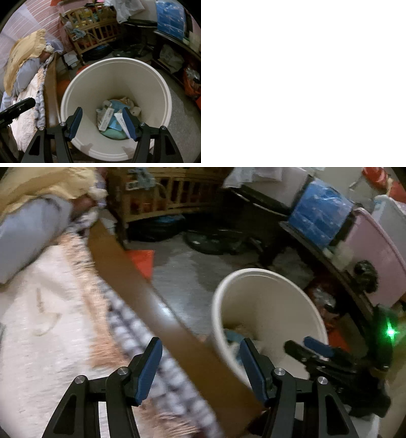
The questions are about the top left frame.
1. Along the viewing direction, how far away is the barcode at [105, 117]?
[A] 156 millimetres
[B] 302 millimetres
[B] 302 millimetres
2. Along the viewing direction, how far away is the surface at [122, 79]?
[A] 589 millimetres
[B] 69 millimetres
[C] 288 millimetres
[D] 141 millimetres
[C] 288 millimetres
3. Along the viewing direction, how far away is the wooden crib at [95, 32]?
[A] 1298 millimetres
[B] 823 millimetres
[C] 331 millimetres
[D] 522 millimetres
[B] 823 millimetres
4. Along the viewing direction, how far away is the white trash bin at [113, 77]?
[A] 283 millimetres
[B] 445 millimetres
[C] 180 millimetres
[A] 283 millimetres
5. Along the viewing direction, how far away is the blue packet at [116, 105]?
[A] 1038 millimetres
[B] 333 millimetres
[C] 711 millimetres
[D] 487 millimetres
[B] 333 millimetres
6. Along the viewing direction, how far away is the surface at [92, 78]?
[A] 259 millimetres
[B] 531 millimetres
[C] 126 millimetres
[A] 259 millimetres
